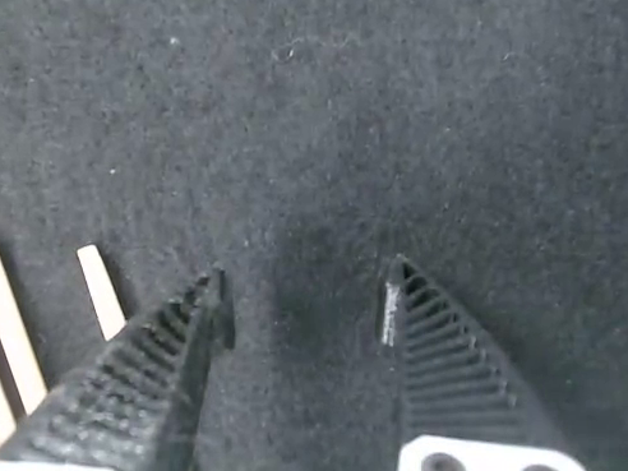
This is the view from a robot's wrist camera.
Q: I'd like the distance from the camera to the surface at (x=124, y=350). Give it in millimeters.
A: 98 mm
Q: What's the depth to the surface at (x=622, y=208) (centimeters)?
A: 13.5 cm
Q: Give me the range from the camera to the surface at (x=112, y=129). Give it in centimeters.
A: 13.8 cm
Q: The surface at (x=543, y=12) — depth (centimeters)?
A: 13.3 cm
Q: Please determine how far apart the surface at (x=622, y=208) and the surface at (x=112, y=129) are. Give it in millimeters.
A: 120 mm
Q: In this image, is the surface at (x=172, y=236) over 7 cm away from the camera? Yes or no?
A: Yes
